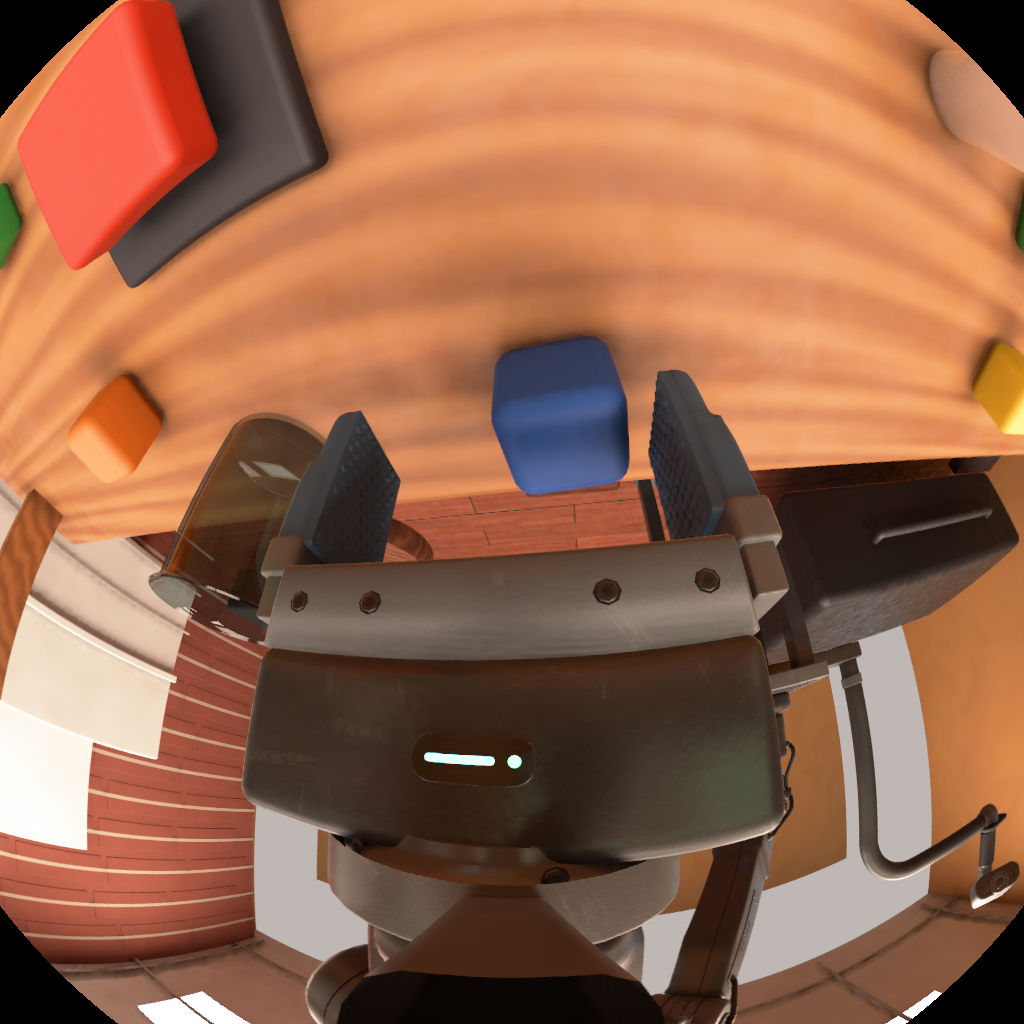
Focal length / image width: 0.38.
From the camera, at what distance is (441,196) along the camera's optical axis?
0.089 m

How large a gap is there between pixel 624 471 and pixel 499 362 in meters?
0.058

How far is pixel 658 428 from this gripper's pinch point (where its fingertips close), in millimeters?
48

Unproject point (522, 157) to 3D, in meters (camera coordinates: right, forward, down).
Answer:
(0.003, 0.079, -0.102)

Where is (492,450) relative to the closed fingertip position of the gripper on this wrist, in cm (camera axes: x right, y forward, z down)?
(-0.9, 5.3, -0.1)

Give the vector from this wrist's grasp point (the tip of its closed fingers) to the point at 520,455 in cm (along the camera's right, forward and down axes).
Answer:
(0.3, -0.6, 1.0)

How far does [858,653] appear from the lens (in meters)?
0.411

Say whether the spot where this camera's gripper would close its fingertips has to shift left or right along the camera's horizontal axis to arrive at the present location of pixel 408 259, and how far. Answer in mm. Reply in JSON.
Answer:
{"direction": "left", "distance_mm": 34}

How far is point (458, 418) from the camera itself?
16.5 centimetres

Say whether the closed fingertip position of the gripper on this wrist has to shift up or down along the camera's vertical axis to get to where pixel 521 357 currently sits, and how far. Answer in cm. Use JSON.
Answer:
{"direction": "up", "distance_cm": 2.5}

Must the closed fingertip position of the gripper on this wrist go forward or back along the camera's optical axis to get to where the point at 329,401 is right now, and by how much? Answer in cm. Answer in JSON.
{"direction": "forward", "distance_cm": 2.6}

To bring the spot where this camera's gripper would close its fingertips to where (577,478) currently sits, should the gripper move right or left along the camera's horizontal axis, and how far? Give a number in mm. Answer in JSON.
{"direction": "right", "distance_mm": 22}

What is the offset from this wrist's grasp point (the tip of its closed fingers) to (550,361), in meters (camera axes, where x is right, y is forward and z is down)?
(0.013, -0.009, -0.021)

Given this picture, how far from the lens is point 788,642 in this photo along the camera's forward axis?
39.6 cm

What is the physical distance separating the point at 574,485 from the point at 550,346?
4.9 centimetres

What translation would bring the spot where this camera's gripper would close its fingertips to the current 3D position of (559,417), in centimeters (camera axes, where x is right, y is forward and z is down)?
(1.4, -1.8, 0.0)

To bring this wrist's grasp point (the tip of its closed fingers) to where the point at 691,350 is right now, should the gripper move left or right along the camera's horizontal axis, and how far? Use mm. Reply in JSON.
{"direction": "right", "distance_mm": 70}

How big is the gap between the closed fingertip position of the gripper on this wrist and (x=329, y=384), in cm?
8.4

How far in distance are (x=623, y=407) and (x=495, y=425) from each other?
3.9 centimetres

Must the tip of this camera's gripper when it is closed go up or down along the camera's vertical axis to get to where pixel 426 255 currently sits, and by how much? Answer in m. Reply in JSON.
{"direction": "up", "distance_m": 0.056}
